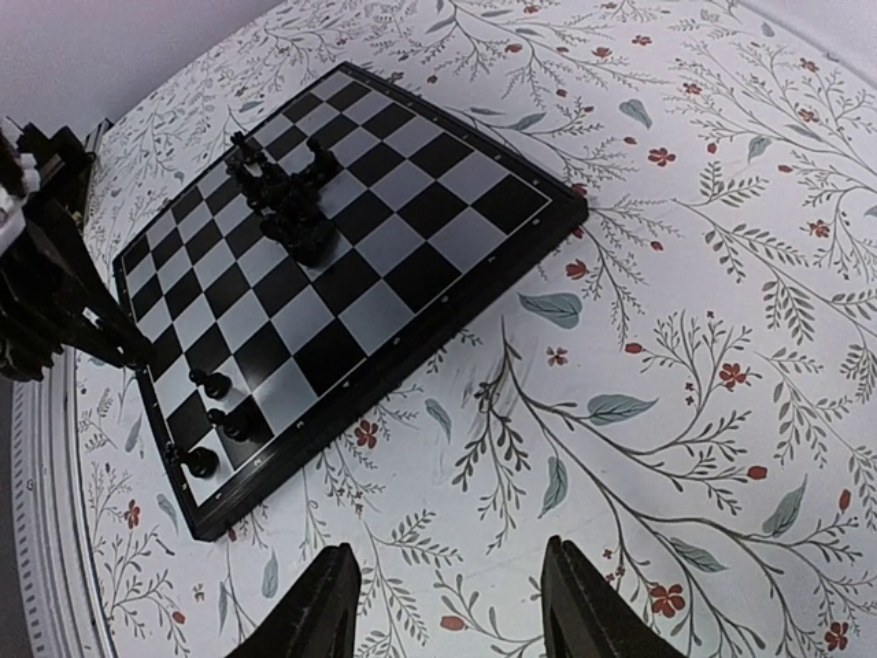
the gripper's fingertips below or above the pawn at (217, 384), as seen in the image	Below.
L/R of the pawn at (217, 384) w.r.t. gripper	Left.
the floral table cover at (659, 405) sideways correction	99 millimeters to the right.
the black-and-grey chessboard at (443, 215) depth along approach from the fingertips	196 millimeters.
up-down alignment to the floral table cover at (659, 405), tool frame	29 millimeters down.
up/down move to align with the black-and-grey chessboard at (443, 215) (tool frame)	34 millimeters up.
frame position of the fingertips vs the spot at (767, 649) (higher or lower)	Higher.
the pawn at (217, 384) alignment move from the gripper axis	127 millimeters to the left / 46 millimeters down.
